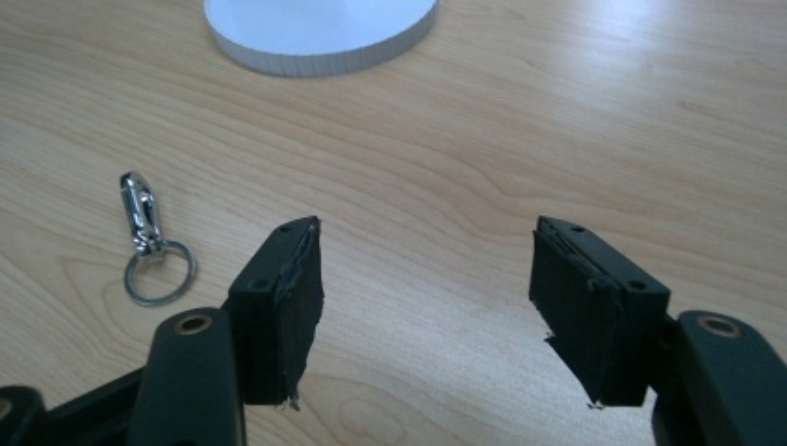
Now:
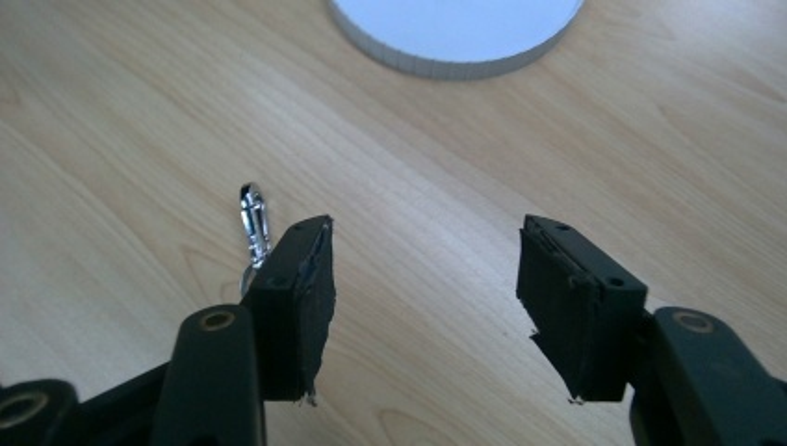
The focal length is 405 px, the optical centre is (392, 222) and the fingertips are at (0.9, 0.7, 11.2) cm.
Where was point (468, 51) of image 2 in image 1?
[339, 43]
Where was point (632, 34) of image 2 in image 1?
[488, 20]
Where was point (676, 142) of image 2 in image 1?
[550, 82]
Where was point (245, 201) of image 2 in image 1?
[126, 187]
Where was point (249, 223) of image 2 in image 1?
[127, 204]
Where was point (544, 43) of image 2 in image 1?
[414, 26]
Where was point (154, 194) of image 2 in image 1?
[33, 216]
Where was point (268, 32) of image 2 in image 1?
[161, 71]
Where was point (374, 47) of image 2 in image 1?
[258, 58]
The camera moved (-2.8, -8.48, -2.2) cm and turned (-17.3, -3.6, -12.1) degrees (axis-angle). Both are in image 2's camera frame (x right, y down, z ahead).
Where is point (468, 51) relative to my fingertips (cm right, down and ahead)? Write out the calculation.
Same point in image 1: (339, 43)
Lens distortion: small
Corrected for the turn = (339, 43) rotated by (17.3, 3.6, 12.1) degrees = (418, -136)
Disparity in y = -136 - 51 = -187 px
Pixels from centre = -136 - 222 = -358 px
Depth = (focal length × move down - pixels from centre × move ahead) / disparity = (405 × (-8.48) - (-358) × (-2.2)) / (-187) = (-3434.4 - 787.6) / (-187) = -4222 / (-187) = 22.6 cm
Right of the camera = (x - centre x) × depth / focal length = (468 - 392) × 22.6 / 405 = 4.2 cm
Down from the camera = (y - centre y) × depth / focal length = (51 - 222) × 22.6 / 405 = -9.5 cm
From the fingertips = (right, down, depth) - fingertips = (4.2, -9.5, 22.6) - (0.9, 0.7, 11.2) = (3.3, -10.2, 11.4) cm
Would closing now pinch that exact spot? no
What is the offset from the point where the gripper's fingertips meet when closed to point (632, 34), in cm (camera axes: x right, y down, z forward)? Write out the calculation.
Same point in image 1: (488, 20)
Lens distortion: small
Corrected for the turn = (488, 20) rotated by (17.3, 3.6, 12.1) degrees = (607, -136)
Disparity in y = -136 - 34 = -170 px
Pixels from centre = -136 - 222 = -358 px
Depth = (focal length × move down - pixels from centre × move ahead) / disparity = (405 × (-8.48) - (-358) × (-2.2)) / (-170) = (-3434.4 - 787.6) / (-170) = -4222 / (-170) = 24.8 cm
Right of the camera = (x - centre x) × depth / focal length = (632 - 392) × 24.8 / 405 = 14.7 cm
Down from the camera = (y - centre y) × depth / focal length = (34 - 222) × 24.8 / 405 = -11.5 cm
From the fingertips = (right, down, depth) - fingertips = (14.7, -11.5, 24.8) - (0.9, 0.7, 11.2) = (13.8, -12.2, 13.6) cm
Would closing now pinch that exact spot? no
